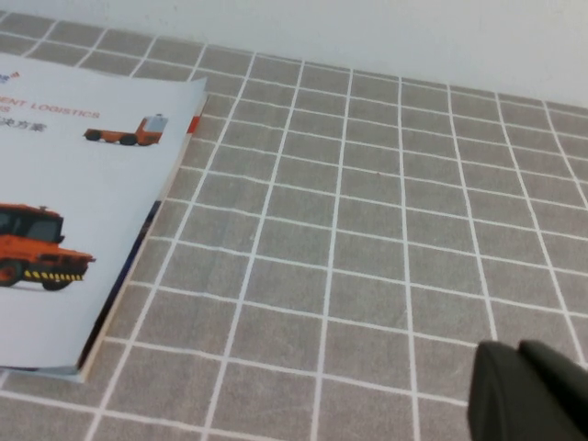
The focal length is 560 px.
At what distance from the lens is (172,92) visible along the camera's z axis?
0.473 meters

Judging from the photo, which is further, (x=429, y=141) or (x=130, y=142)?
(x=429, y=141)

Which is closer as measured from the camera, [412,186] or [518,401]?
[518,401]

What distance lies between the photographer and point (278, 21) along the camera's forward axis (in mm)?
533

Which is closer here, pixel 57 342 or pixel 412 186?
pixel 57 342

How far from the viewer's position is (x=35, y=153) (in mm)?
381

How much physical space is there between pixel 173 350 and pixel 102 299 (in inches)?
1.95

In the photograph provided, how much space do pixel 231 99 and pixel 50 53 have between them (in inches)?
6.41

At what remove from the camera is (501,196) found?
1.437 ft

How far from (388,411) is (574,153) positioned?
34.6 centimetres

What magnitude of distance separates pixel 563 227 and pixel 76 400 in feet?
1.155

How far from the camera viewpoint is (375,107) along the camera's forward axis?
51.5cm

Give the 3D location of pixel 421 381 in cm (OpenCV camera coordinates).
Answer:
(6.8, 7.9, 29.4)

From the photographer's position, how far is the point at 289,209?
38.4 centimetres

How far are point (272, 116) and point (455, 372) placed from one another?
266 mm

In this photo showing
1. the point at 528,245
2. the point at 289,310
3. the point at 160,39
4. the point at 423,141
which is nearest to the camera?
the point at 289,310

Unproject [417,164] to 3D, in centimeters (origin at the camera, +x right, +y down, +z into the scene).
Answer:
(10.2, -5.5, 45.4)

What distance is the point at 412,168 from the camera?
44.9cm

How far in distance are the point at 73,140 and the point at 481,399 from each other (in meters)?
0.362

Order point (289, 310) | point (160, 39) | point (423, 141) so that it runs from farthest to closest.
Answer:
point (160, 39), point (423, 141), point (289, 310)

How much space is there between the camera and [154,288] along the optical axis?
0.311 metres

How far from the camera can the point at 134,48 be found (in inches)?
20.51

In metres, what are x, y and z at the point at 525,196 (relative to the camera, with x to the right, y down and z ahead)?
(0.184, -0.029, 0.443)
